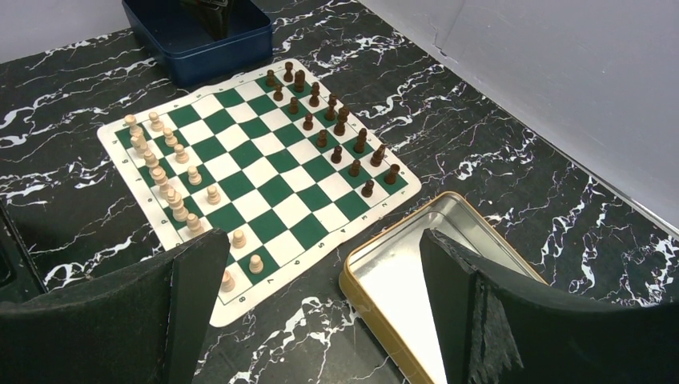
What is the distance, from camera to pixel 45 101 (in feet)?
1.606

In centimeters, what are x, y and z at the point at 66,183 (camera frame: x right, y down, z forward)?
(-34.1, -1.5, 42.8)

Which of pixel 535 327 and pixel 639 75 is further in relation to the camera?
pixel 639 75

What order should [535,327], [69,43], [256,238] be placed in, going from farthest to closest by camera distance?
[69,43], [256,238], [535,327]

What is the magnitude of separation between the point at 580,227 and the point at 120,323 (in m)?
0.599

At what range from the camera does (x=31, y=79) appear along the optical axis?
0.507 m

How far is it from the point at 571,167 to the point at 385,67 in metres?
0.367

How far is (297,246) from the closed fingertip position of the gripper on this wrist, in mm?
285

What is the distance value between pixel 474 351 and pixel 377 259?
34.5 cm

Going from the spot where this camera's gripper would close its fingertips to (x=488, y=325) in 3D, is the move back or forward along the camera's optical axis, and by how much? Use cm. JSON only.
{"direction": "back", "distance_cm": 6.5}

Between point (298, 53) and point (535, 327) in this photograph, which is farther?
point (298, 53)

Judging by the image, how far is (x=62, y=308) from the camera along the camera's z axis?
0.061m

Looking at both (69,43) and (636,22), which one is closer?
(636,22)

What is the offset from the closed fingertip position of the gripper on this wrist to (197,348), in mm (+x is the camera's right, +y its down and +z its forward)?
(-41, 35, -31)

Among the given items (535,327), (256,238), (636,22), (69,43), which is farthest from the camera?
(69,43)

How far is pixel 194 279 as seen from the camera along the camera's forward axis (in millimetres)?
115

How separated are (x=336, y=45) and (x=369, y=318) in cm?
51.1

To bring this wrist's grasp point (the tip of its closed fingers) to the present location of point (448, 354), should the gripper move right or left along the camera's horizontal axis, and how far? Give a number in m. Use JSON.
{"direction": "right", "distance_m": 0.043}

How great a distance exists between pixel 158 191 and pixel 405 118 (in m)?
0.388

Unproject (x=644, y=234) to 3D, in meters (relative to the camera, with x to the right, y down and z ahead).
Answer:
(0.467, 0.060, 0.526)

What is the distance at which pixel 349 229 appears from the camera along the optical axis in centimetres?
45.1

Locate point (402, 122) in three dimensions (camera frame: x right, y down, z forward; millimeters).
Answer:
(103, -121, 575)

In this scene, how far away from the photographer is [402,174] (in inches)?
20.19

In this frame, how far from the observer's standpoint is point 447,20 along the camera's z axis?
659 millimetres

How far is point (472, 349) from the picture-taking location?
94 mm

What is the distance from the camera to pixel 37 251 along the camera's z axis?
380 mm

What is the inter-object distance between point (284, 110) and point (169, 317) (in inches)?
18.93
